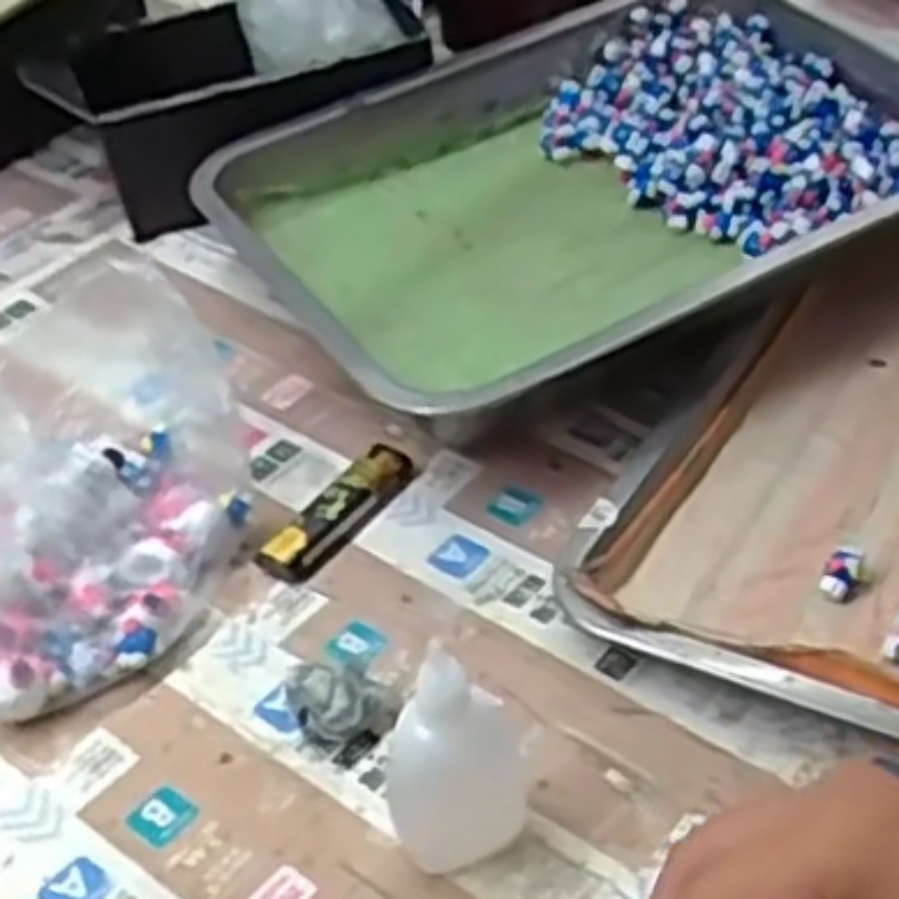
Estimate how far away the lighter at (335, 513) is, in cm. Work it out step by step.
Opposite edges: (271, 576), (405, 453)
Actual size ~ 7.5 cm
Apparent size = sqrt((405 - 271)**2 + (576 - 453)**2) = 182 px
Focal length ~ 1370 px
Depth = focal length * actual size / apparent size = 1370 * 7.5 / 182 = 56.5 cm
